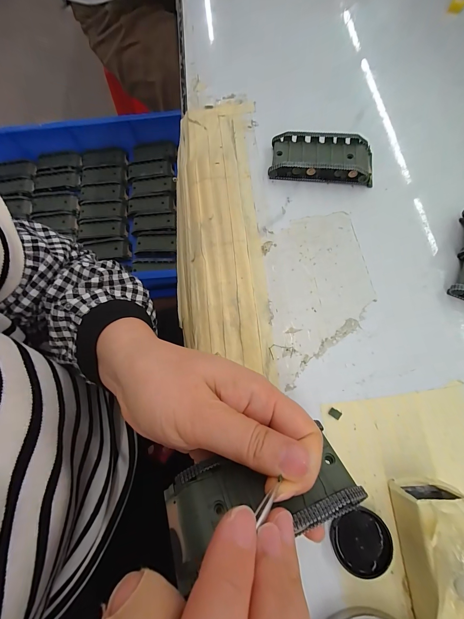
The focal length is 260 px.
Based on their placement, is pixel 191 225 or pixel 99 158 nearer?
pixel 191 225

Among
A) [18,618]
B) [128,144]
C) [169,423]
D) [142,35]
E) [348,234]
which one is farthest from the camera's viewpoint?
[142,35]

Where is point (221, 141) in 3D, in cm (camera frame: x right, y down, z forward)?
(-1.1, -17.6, 27.7)

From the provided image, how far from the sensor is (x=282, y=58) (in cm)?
52.0

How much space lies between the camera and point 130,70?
74.5cm

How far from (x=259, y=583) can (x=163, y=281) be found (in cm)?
39.0

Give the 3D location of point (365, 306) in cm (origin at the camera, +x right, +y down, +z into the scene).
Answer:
(11.0, -0.2, 21.8)

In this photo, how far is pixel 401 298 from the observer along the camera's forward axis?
0.22 meters

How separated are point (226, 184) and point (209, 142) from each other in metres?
0.06

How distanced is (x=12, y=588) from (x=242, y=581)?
17.2 cm

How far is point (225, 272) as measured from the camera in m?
0.23

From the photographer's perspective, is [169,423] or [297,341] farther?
[297,341]

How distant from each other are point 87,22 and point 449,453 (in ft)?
3.64

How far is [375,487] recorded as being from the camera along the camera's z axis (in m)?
0.18

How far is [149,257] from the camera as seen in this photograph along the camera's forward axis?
0.49m

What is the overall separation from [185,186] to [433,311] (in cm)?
25.1

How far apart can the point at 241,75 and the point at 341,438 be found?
0.68 metres

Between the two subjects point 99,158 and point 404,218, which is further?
point 99,158

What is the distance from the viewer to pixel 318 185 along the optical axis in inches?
10.20

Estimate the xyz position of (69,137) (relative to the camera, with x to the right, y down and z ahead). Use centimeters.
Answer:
(-33.8, -35.8, 55.1)

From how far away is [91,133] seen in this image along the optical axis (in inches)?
21.44

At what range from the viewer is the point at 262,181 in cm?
26.1

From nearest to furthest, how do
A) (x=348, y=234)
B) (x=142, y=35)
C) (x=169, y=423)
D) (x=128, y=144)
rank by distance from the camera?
1. (x=169, y=423)
2. (x=348, y=234)
3. (x=128, y=144)
4. (x=142, y=35)
